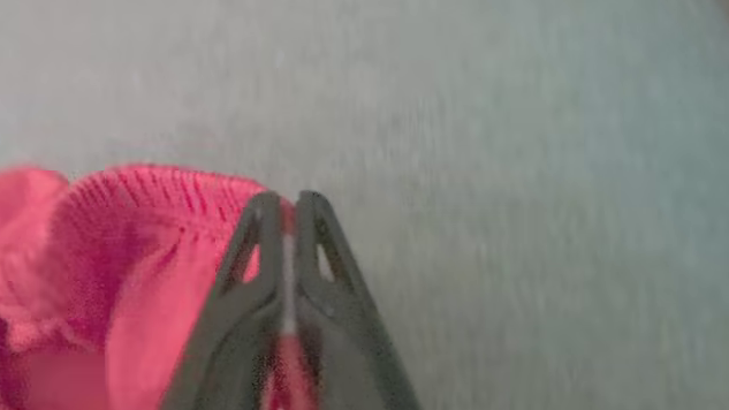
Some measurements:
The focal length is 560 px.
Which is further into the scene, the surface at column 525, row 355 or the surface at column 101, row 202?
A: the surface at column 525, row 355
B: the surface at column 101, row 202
A
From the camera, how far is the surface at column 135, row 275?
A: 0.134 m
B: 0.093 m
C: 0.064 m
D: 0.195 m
A
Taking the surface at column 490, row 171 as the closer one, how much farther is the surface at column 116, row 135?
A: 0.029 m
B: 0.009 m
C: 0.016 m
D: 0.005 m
A
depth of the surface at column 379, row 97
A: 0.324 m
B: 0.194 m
B
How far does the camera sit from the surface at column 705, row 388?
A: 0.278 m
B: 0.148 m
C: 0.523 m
B
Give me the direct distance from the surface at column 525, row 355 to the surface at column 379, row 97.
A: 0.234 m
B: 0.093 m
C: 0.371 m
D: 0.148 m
B
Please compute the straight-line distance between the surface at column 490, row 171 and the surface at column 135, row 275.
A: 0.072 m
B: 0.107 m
B
